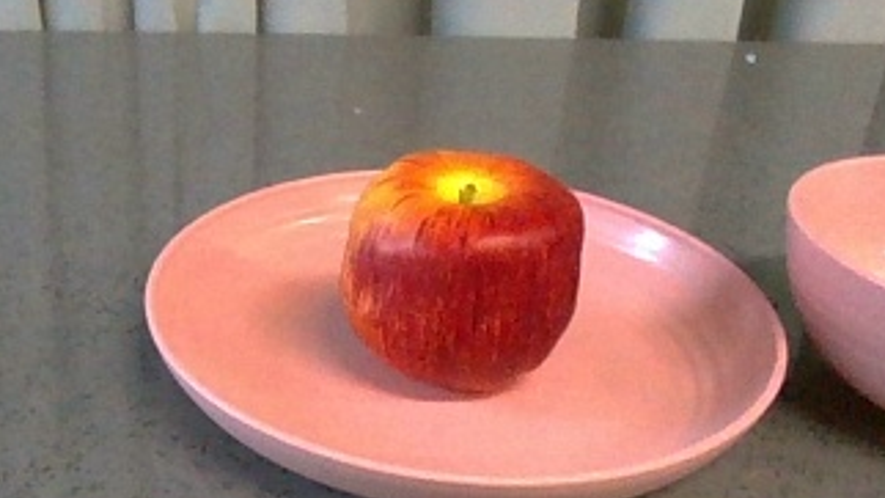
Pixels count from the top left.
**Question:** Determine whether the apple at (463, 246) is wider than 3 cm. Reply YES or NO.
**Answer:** YES

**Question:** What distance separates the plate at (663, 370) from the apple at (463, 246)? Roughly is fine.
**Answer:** They're about 10 cm apart.

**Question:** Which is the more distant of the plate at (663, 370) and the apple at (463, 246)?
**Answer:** The plate sits farther back.

